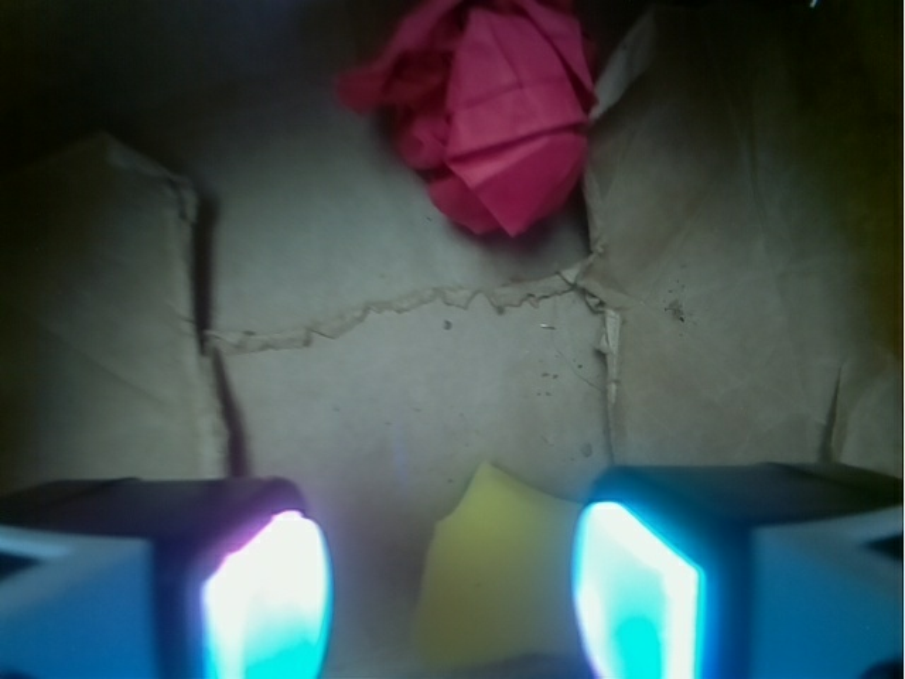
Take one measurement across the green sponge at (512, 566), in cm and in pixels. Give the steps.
True span ≈ 4.0 cm
Edges: (425, 566), (569, 567)
Span in pixels = √((569 - 425)² + (567 - 566)²) = 144 px
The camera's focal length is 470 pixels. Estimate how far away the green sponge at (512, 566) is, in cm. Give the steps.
Depth = focal length × true span / span in pixels = 470 × 4.0 / 144 = 13.1 cm
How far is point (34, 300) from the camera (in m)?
0.124
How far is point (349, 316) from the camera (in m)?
0.128
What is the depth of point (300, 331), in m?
0.127
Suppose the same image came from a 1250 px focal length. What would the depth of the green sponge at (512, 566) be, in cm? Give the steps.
Depth = focal length × true span / span in pixels = 1250 × 4.0 / 144 = 34.7 cm
